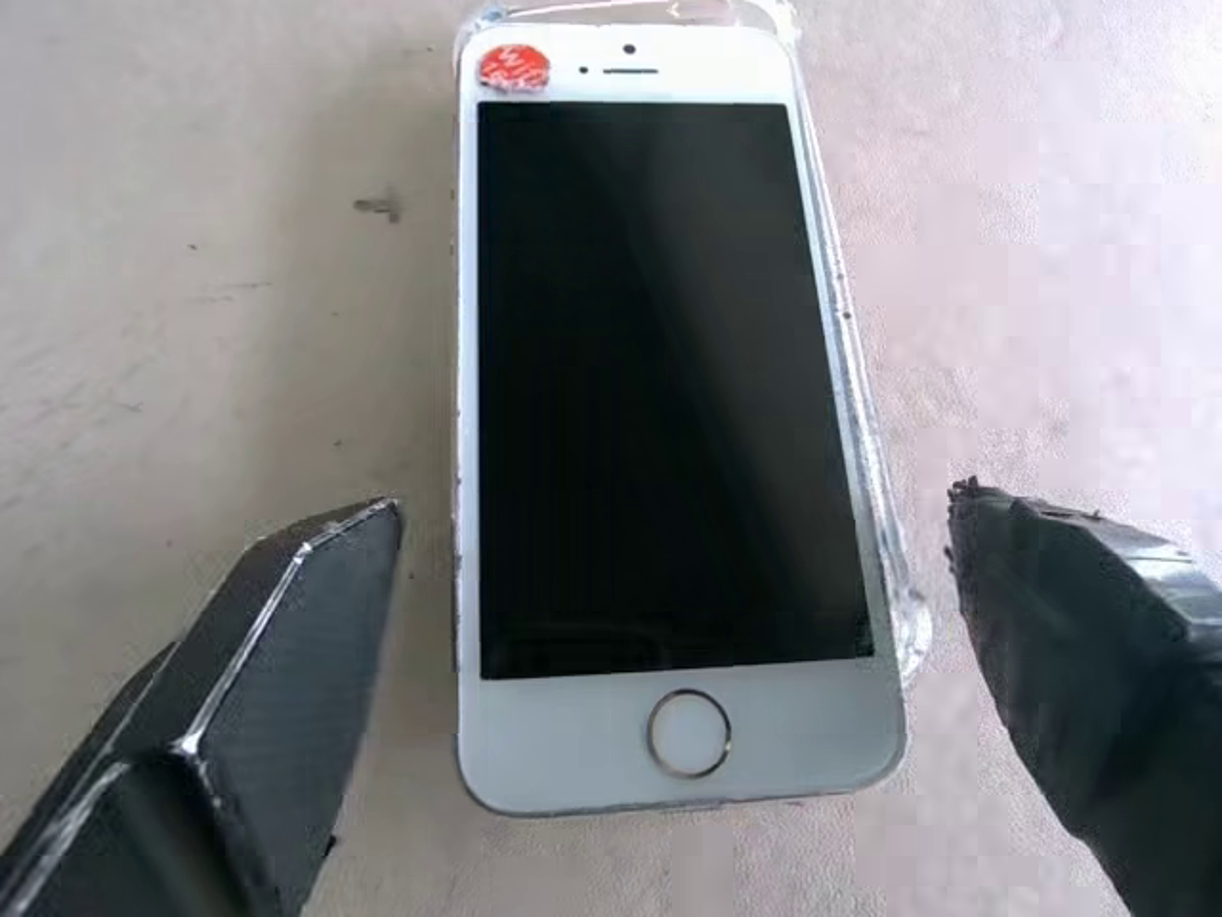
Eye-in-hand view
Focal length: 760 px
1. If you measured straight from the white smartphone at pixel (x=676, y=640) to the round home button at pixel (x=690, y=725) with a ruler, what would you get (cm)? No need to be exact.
1 cm
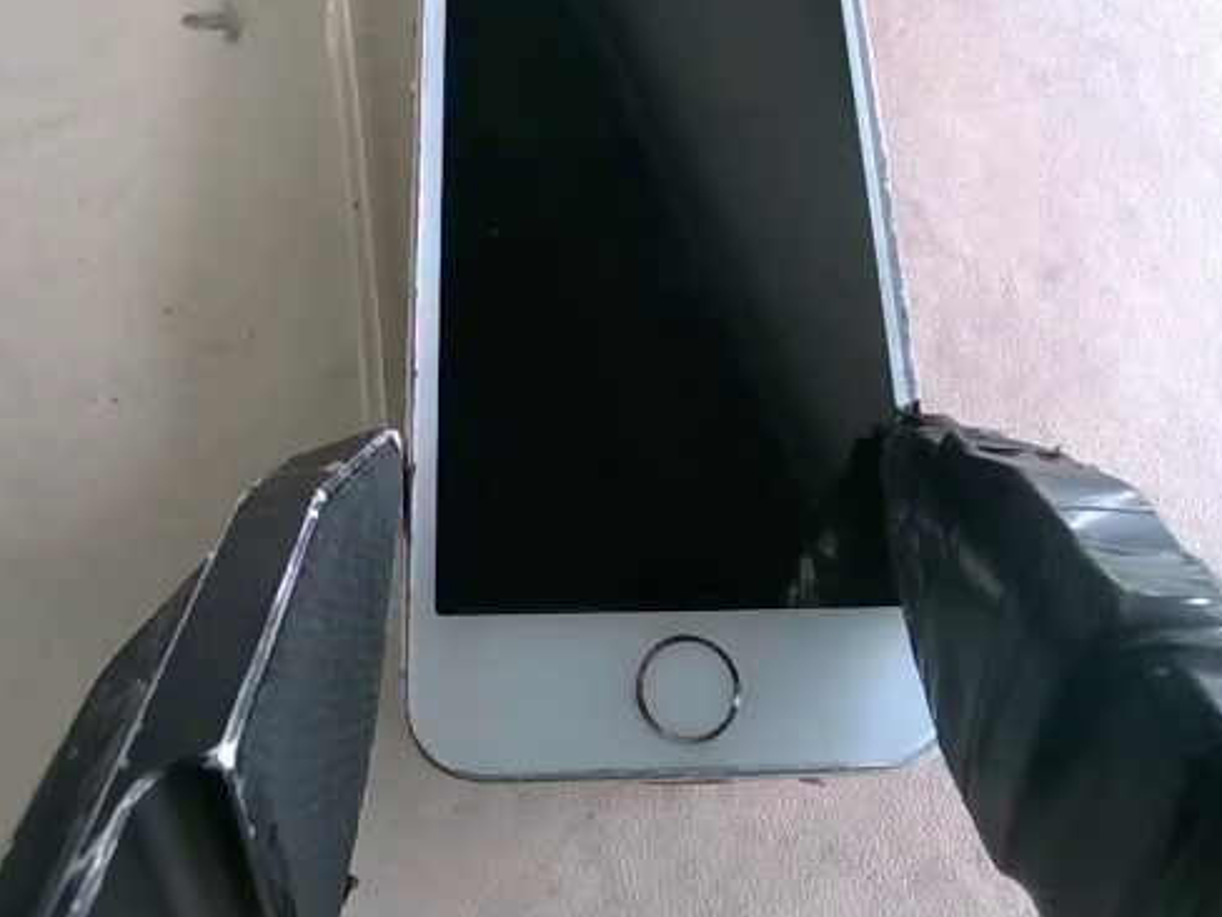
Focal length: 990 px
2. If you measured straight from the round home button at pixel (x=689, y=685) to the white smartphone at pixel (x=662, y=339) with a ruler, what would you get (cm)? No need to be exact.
4 cm
